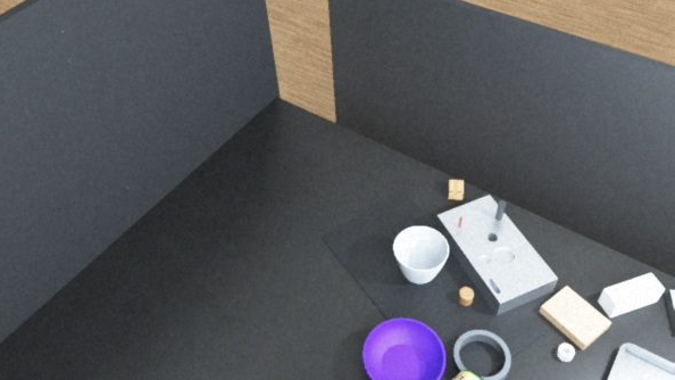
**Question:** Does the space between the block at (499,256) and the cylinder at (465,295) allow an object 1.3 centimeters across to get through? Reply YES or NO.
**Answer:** YES

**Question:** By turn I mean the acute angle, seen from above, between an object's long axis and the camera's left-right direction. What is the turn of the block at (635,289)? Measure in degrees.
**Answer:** 19

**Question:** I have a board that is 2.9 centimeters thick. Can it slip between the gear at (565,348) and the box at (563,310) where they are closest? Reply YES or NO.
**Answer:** NO

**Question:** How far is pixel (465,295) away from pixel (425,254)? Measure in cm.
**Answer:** 12.0

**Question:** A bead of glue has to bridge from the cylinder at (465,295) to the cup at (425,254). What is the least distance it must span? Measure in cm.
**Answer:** 4.9

